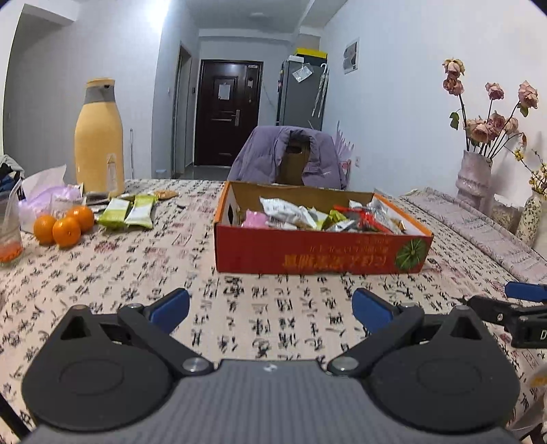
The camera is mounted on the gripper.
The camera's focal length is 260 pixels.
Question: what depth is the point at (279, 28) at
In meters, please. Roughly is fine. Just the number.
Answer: 3.4

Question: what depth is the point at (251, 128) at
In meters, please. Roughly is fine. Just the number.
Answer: 4.6

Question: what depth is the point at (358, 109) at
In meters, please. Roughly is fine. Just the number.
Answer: 2.0

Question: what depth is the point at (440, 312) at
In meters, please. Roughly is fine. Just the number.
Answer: 0.3

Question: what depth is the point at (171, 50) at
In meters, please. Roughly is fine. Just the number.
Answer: 2.4

